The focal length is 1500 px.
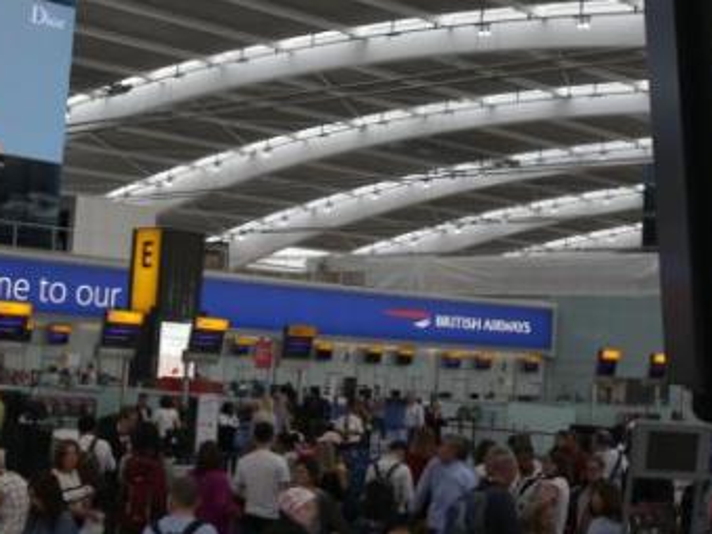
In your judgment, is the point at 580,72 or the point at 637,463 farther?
the point at 580,72

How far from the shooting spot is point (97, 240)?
27170 mm

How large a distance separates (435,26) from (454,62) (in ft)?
8.08

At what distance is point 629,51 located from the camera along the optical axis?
3146 cm

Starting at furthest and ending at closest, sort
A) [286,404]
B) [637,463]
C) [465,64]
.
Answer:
[465,64], [286,404], [637,463]

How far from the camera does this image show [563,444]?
49.7ft

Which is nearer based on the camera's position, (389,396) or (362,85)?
(389,396)

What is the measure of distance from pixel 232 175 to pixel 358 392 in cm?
1872

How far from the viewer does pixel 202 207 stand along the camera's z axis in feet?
181

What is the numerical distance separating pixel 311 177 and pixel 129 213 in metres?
22.8

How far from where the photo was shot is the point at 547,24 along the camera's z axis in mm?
30368

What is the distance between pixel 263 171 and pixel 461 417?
23198mm

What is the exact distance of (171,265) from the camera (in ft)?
65.9

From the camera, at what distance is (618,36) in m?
28.9

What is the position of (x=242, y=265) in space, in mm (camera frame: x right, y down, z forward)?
(-3874, -66, 51658)

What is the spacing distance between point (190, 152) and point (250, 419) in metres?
27.8

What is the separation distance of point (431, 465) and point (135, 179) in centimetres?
3999

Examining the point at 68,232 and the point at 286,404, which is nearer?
the point at 286,404

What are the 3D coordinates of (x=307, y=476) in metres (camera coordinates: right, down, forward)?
(-0.36, 1.56, 11.50)

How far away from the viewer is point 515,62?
34856 millimetres

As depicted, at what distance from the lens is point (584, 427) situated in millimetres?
21264

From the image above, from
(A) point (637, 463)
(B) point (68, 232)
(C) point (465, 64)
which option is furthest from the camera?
(C) point (465, 64)

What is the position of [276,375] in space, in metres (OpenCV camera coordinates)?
(-1.64, 2.21, 31.41)
